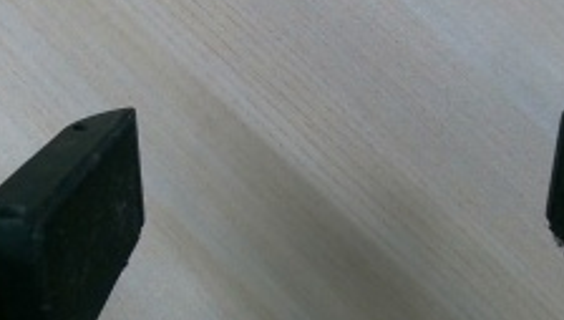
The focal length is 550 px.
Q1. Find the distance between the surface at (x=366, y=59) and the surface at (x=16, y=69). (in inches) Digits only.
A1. 3.6

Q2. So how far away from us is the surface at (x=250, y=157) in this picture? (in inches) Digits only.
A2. 5.5

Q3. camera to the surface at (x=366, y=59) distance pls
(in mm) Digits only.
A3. 141

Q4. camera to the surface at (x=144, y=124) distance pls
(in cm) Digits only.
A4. 14.2

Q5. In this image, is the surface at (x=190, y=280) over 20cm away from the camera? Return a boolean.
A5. false

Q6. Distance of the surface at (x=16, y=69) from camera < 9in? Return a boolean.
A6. true

